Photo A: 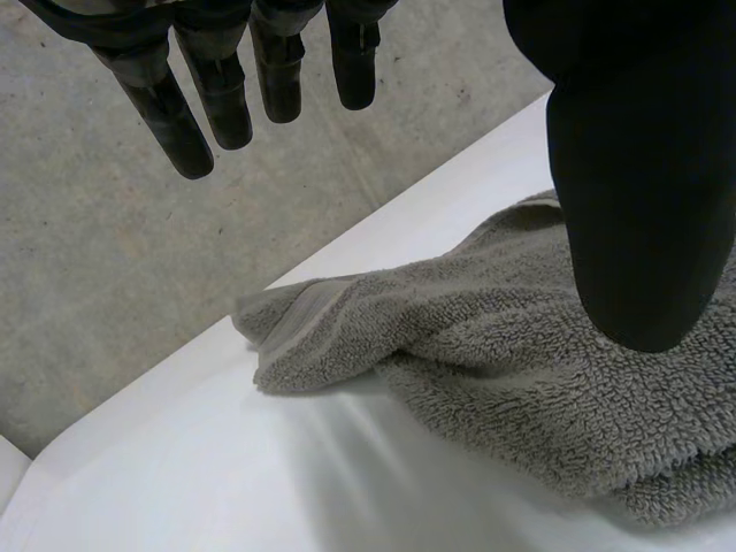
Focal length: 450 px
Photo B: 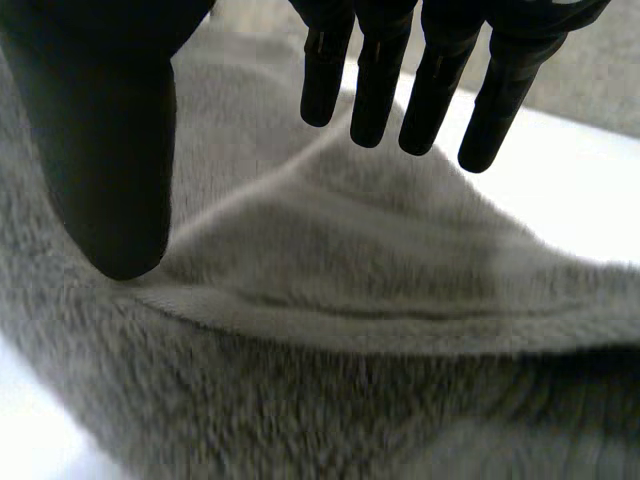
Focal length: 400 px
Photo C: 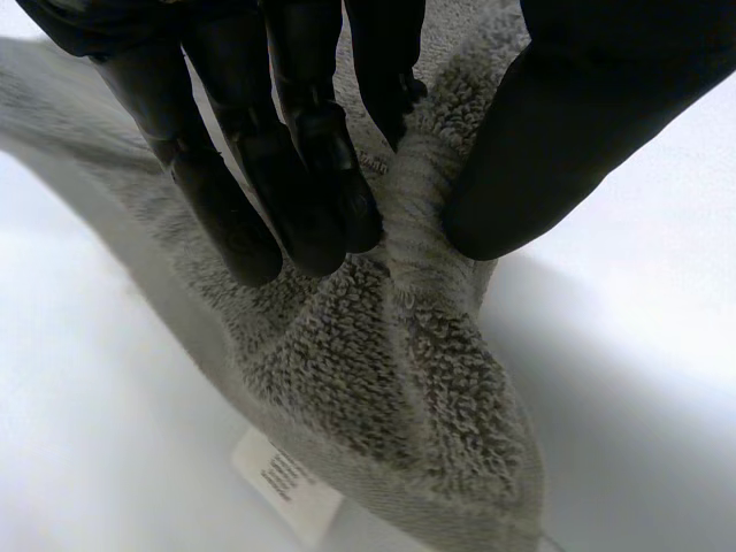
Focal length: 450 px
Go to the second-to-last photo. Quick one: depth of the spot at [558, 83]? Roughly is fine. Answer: 51 cm
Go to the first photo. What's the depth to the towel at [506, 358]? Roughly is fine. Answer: 19 cm
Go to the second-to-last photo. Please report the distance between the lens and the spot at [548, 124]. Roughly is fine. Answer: 48 cm
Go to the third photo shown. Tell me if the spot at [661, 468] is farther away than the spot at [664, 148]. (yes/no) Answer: no
